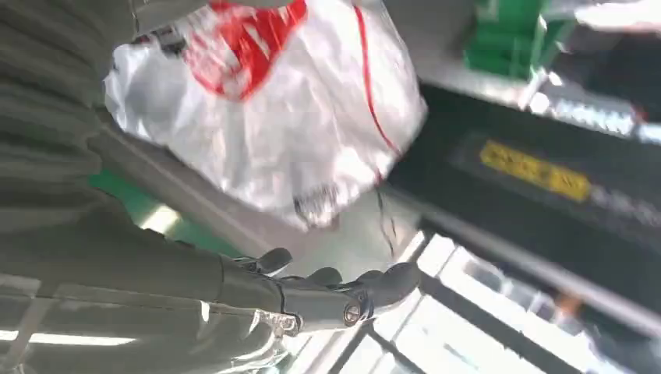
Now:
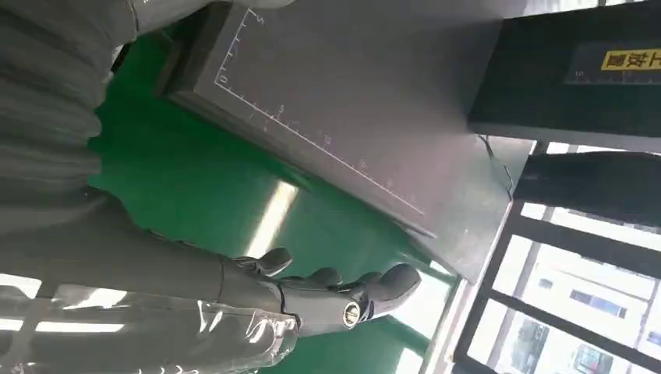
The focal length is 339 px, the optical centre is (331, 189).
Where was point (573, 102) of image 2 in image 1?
[448, 184]
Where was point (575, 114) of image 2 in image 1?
[446, 197]
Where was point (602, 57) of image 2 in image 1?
[481, 146]
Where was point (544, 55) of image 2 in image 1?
[438, 127]
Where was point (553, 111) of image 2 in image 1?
[428, 187]
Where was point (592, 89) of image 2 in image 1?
[467, 178]
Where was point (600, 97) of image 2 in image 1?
[471, 188]
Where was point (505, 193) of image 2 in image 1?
[390, 248]
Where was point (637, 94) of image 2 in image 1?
[501, 197]
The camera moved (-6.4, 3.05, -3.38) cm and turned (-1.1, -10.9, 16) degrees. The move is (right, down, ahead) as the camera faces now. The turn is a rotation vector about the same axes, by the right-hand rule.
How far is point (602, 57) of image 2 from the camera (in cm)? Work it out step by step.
Same point in image 1: (481, 146)
Lens distortion: small
Without the rotation = (481, 146) rotated by (1.1, 10.9, -16) degrees = (545, 81)
Disparity in x = 545 − 602 = -57 px
Pixels from centre = 545 − 331 = 214 px
Depth = (focal length × move right − pixels from centre × move ahead) ÷ disparity = (339 × (-6.4) − 214 × (-3.38)) ÷ (-57) = (-2169.6 − (-723.32)) ÷ (-57) = -1446.28 ÷ (-57) = 25.4 cm
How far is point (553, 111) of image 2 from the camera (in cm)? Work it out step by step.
Same point in image 1: (428, 187)
Lens distortion: small
Without the rotation = (428, 187) rotated by (1.1, 10.9, -16) degrees = (496, 142)
Disparity in x = 496 − 553 = -57 px
Pixels from centre = 496 − 331 = 165 px
Depth = (focal length × move right − pixels from centre × move ahead) ÷ disparity = (339 × (-6.4) − 165 × (-3.38)) ÷ (-57) = (-2169.6 − (-557.7)) ÷ (-57) = -1611.9 ÷ (-57) = 28.3 cm
